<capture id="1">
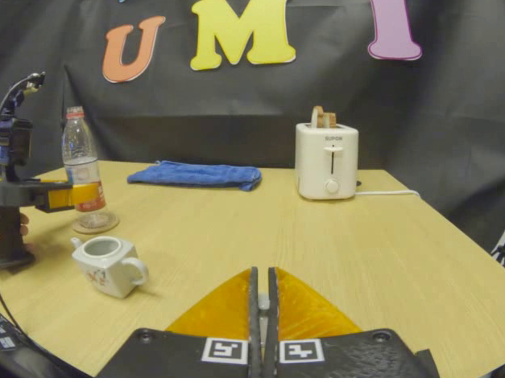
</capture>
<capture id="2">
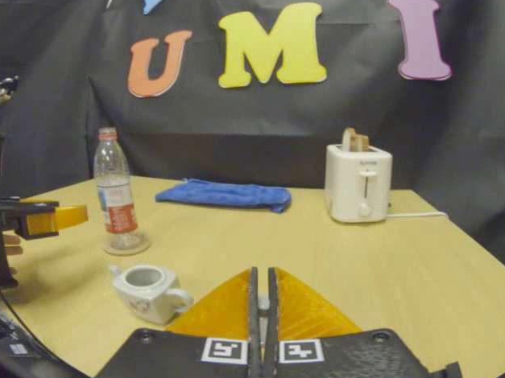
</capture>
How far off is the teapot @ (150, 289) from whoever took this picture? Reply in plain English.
The camera sees the teapot @ (150, 289) at a depth of 22.1 cm.
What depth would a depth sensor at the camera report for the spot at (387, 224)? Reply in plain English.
From the lens, the spot at (387, 224) is about 48.1 cm away.
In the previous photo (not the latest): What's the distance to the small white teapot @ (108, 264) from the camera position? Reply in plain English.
The z-distance from the camera to the small white teapot @ (108, 264) is 21.0 cm.
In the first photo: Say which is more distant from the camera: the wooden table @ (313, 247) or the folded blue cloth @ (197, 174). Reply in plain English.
Of the wooden table @ (313, 247) and the folded blue cloth @ (197, 174), the more distant from the viewpoint is the folded blue cloth.
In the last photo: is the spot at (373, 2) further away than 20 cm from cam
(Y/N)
Y
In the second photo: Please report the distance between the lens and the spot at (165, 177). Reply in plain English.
Measured from the camera, the spot at (165, 177) is 94.3 cm away.
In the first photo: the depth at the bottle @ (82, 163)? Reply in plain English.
In camera coordinates, the bottle @ (82, 163) has a depth of 35.1 cm.
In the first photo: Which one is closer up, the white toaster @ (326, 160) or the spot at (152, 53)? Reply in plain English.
Of the white toaster @ (326, 160) and the spot at (152, 53), the shallower in depth is the white toaster @ (326, 160).
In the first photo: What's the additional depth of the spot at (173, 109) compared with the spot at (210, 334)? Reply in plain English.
Measured from the camera, the spot at (173, 109) sits behind the spot at (210, 334) by 70.7 cm.
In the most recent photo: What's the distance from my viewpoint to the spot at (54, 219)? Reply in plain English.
Looking through the camera, the spot at (54, 219) is about 25.7 cm away.
